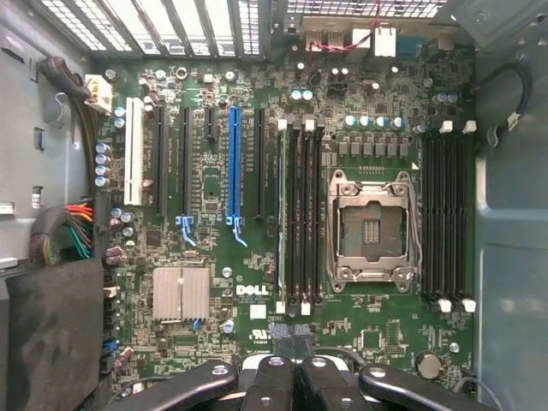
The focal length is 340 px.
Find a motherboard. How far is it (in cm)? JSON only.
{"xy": [292, 193], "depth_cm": 28.6}
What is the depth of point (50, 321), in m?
0.194
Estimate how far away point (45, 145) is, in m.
0.230
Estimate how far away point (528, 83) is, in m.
0.238
